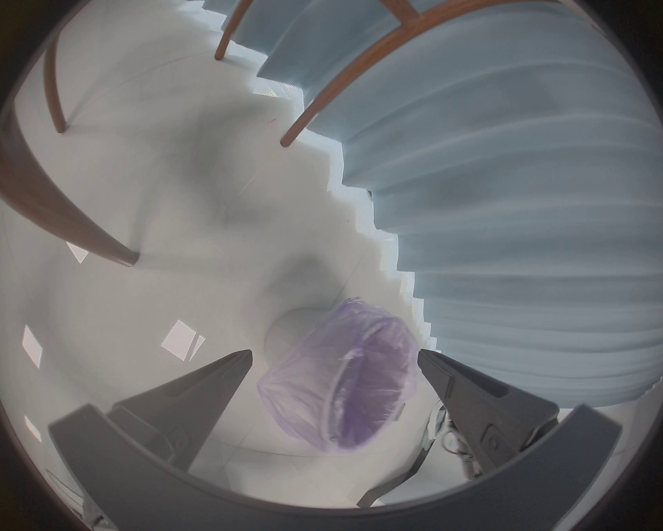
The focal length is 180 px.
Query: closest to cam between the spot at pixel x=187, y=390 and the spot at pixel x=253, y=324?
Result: the spot at pixel x=187, y=390
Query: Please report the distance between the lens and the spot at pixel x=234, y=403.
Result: approximately 307 millimetres
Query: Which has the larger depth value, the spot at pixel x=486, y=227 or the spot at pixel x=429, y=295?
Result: the spot at pixel x=429, y=295
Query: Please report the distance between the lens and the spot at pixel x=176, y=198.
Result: approximately 254 millimetres
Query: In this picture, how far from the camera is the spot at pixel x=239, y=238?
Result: approximately 337 millimetres
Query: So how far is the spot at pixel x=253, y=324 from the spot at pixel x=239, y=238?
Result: approximately 184 millimetres
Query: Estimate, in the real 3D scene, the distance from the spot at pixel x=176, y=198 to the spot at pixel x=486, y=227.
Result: approximately 774 millimetres
